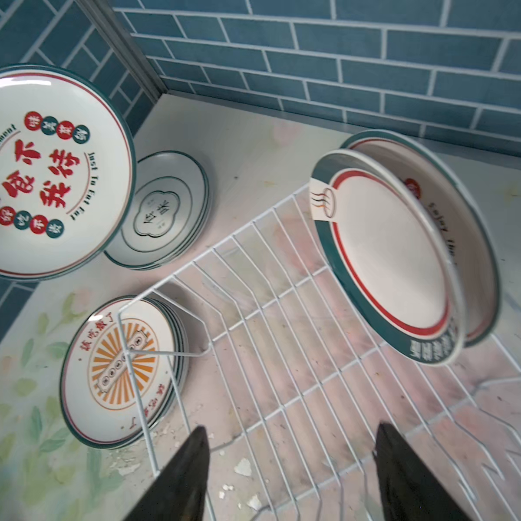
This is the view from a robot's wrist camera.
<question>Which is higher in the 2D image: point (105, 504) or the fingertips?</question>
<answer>The fingertips</answer>
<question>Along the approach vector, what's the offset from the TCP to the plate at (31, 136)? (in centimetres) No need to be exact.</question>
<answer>26 cm</answer>
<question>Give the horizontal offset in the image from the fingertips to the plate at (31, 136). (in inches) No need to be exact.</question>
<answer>Left: 10 in</answer>
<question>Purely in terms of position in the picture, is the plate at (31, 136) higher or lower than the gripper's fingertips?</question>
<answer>Higher</answer>
